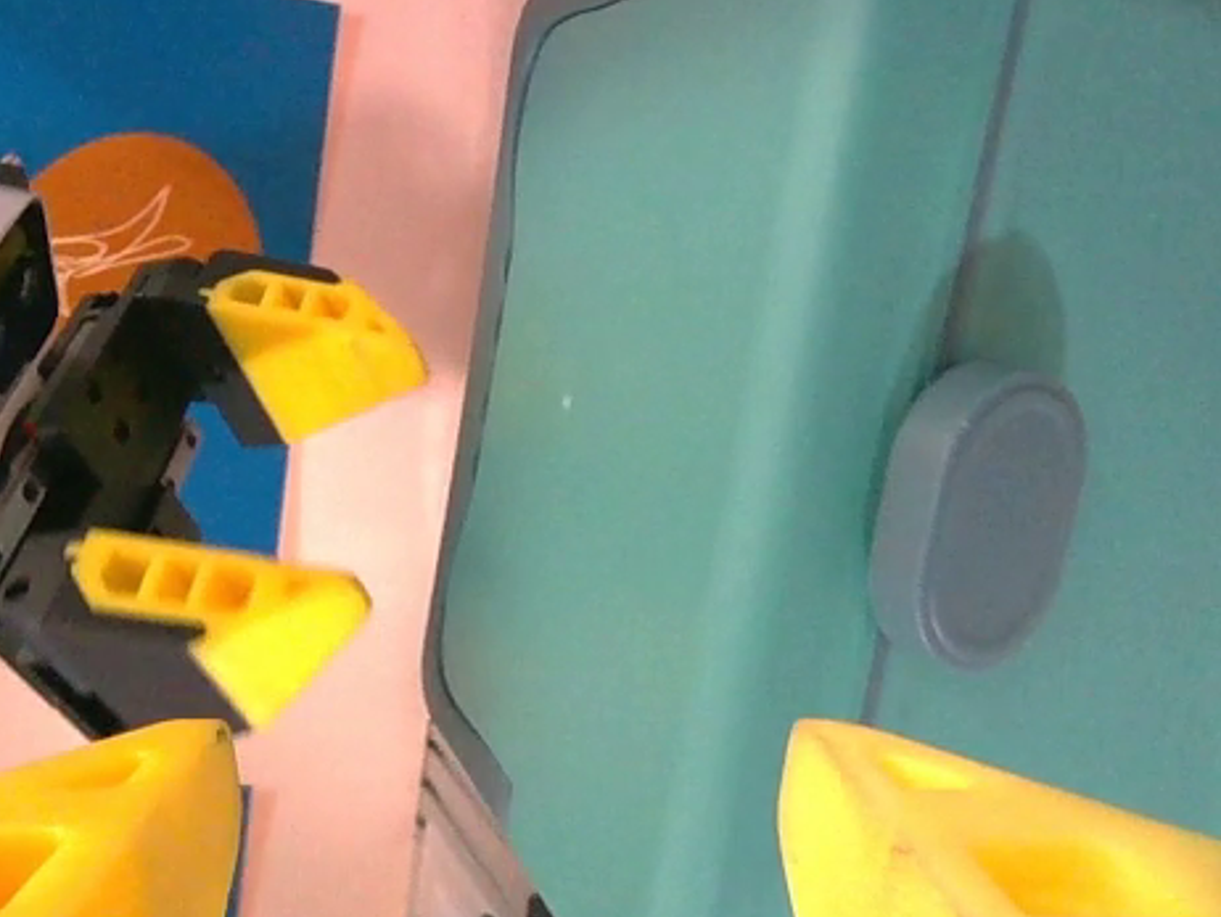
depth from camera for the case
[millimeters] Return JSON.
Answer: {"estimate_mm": 160}
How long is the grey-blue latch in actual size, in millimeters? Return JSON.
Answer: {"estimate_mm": 45}
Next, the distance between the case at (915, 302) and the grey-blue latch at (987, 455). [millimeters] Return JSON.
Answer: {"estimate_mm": 26}
